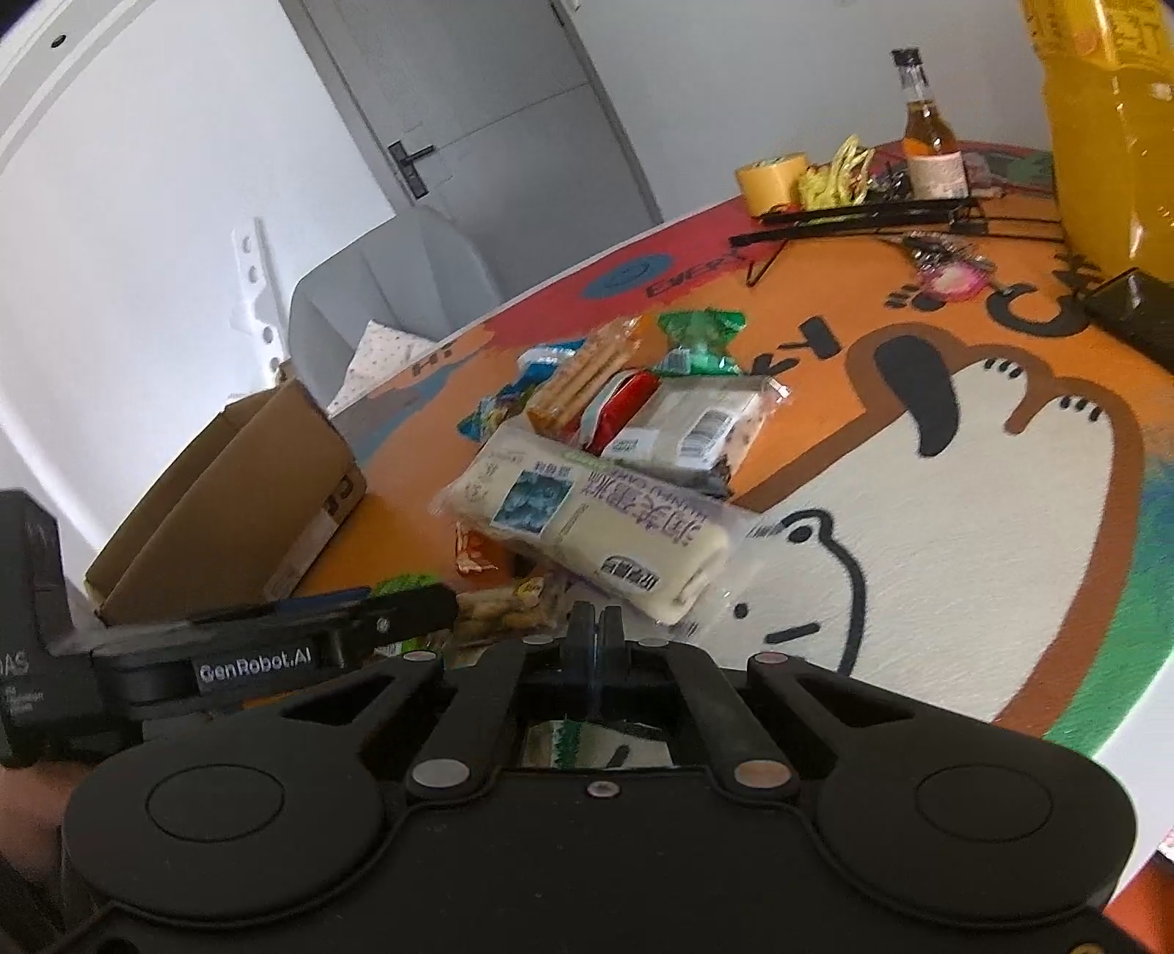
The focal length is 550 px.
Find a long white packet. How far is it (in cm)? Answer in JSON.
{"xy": [650, 541], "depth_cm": 18.1}
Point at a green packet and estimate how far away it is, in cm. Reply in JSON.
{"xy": [698, 336], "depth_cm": 28.2}
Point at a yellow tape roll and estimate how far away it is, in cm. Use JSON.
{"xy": [768, 183], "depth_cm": 46.2}
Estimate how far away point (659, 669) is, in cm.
9.6
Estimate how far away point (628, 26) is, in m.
1.193
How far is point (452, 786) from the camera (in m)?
0.053
